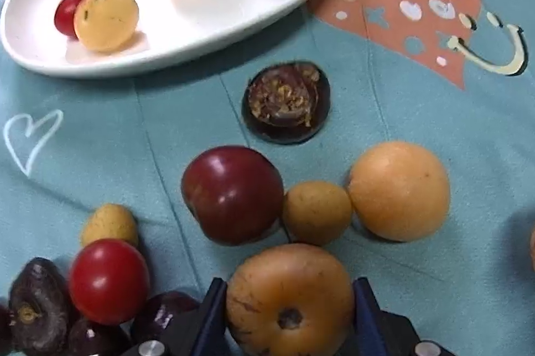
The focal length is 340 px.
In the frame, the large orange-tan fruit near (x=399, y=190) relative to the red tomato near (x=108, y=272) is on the right.
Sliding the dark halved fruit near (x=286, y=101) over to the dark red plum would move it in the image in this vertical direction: down.
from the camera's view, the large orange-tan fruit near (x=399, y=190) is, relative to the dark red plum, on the right.
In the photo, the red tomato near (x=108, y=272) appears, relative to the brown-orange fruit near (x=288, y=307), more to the left.
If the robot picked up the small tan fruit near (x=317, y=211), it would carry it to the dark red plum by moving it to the left in the frame.
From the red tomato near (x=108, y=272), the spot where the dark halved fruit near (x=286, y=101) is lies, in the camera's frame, 6 cm right, 7 cm up and 4 cm forward.
